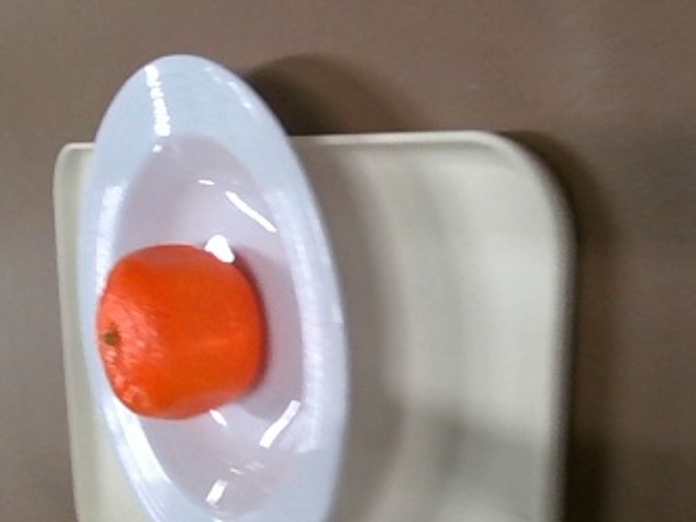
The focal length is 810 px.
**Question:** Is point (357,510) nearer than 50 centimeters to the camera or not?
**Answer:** Yes

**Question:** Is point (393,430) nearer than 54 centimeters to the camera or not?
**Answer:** Yes

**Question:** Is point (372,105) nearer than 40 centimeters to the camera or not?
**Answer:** Yes

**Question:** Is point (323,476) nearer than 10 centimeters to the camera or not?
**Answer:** No

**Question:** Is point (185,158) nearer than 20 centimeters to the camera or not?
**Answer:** No

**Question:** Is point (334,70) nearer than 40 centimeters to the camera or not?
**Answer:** Yes

